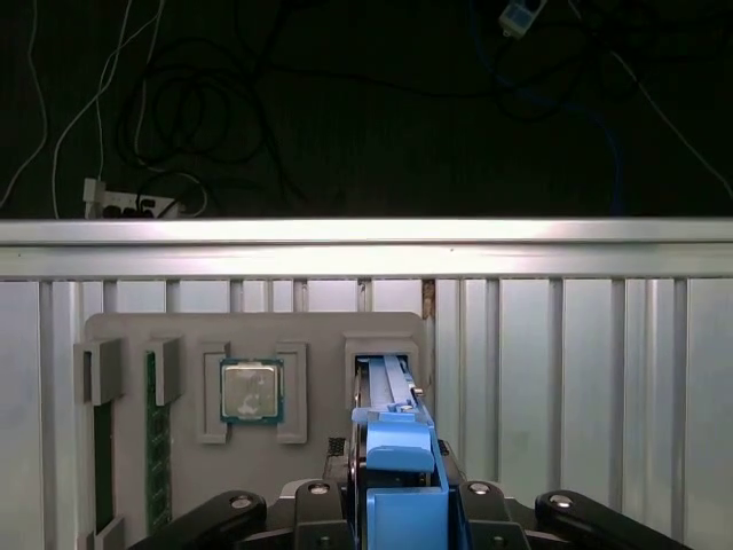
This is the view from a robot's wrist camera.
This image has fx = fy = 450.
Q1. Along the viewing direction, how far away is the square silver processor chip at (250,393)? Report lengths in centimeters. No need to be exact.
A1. 26 centimeters

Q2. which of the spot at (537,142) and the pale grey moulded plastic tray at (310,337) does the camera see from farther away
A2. the spot at (537,142)

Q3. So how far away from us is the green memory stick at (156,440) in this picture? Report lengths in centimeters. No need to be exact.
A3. 26 centimeters

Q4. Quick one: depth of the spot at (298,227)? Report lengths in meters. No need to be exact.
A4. 0.28 meters

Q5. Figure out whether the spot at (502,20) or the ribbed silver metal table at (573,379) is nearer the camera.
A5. the ribbed silver metal table at (573,379)

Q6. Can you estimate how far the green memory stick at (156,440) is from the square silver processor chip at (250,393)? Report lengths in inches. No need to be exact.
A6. 2 inches

